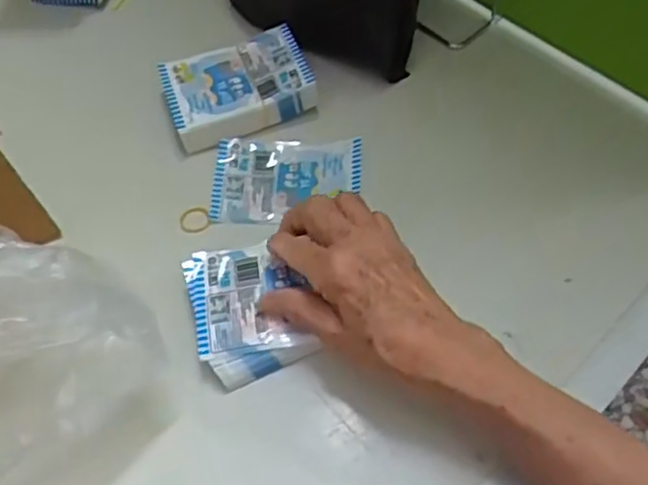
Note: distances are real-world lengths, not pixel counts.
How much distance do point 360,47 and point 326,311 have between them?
0.23m

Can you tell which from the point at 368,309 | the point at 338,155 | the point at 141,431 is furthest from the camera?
the point at 338,155

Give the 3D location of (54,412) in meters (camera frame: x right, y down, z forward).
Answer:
(-0.145, 0.092, 0.360)

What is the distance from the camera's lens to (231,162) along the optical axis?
18.94 inches

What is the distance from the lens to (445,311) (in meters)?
0.36

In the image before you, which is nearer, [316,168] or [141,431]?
[141,431]

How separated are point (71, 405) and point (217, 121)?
21.9 cm

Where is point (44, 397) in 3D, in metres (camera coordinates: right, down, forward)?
(-0.151, 0.084, 0.363)

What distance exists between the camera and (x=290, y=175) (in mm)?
480

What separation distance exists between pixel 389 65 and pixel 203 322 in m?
0.24

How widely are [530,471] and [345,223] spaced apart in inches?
6.49

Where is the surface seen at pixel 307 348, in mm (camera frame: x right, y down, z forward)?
(-10, 63, 399)

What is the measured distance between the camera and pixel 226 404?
0.40 meters

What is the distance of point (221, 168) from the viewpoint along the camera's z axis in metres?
0.48

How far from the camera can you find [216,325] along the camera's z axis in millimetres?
404

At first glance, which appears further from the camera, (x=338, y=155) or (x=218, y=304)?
(x=338, y=155)

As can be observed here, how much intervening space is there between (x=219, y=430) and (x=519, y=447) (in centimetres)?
17.2

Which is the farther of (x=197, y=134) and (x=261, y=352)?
(x=197, y=134)

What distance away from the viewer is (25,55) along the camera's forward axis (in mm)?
585

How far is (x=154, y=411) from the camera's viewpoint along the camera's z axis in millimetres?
389

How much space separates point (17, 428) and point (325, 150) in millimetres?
266

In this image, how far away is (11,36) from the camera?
577 mm

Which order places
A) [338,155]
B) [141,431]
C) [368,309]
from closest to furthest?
[368,309], [141,431], [338,155]
